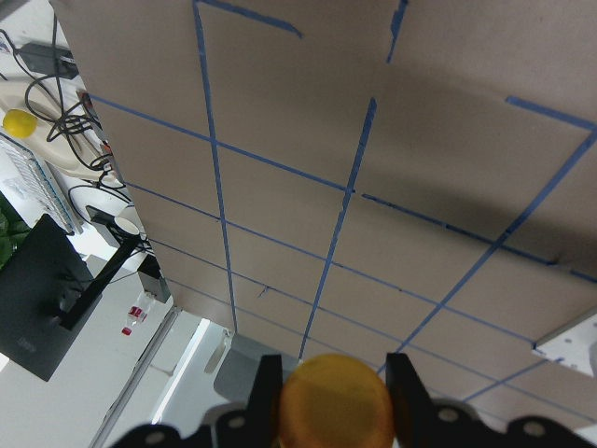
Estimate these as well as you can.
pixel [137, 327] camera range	158 cm
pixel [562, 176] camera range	53 cm
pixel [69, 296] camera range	130 cm
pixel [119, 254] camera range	133 cm
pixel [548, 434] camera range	10 cm
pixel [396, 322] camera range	100 cm
